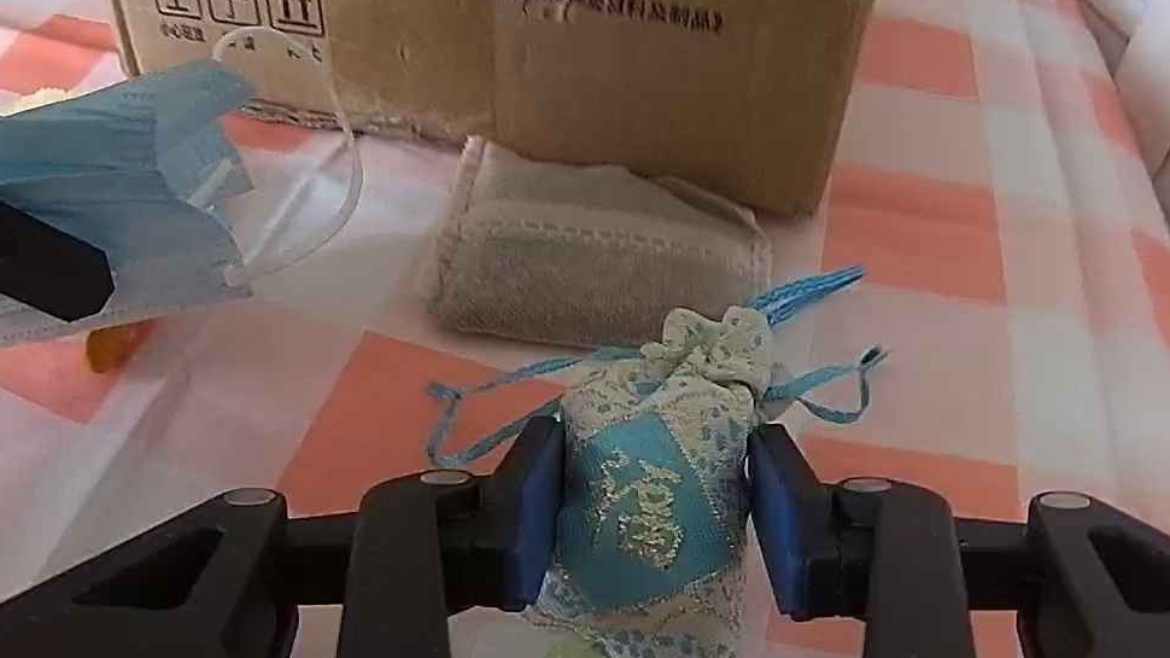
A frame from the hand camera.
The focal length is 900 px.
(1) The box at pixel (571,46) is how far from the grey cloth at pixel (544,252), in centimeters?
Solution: around 5.5 cm
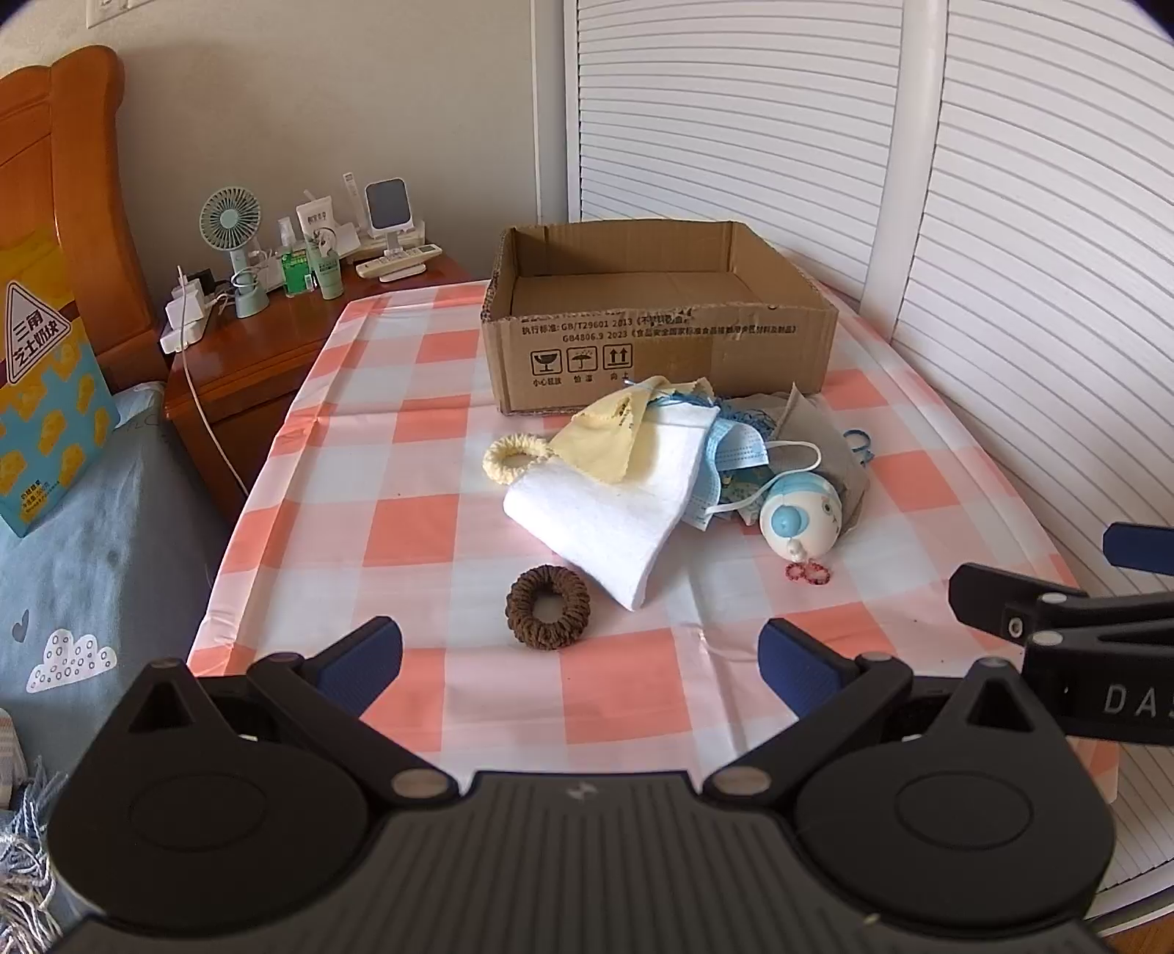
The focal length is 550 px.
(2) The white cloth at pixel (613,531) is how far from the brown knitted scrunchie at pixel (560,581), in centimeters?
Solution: around 3.6 cm
